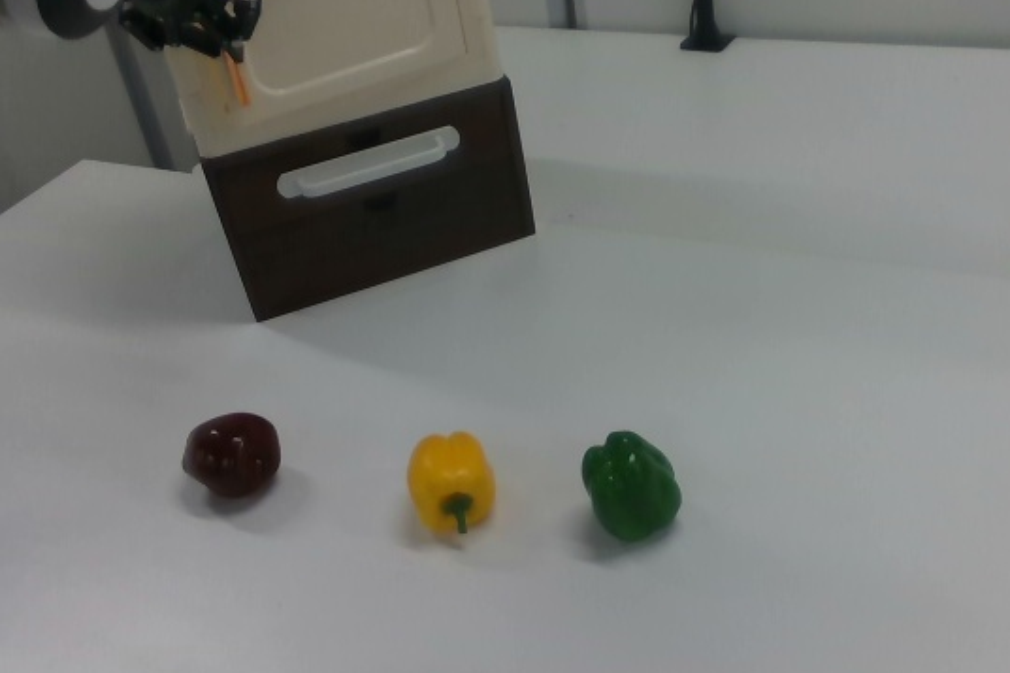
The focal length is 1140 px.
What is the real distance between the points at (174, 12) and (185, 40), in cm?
9.3
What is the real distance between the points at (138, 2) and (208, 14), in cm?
7.1
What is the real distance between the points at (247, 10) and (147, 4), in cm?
9.0
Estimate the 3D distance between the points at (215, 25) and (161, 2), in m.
0.08
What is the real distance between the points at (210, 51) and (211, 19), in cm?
6.8
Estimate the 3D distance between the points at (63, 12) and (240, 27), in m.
0.26
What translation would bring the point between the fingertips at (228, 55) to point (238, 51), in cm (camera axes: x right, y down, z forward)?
1.4, 0.0, -1.8
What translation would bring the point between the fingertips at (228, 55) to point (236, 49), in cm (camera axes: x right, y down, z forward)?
1.4, -0.1, -2.1
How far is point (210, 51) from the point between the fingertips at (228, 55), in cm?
2.7
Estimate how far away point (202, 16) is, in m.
1.02
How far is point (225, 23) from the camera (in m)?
1.08
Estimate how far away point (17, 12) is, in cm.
80.3
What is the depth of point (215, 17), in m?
1.04
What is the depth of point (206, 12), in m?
1.03
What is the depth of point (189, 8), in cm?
98.7
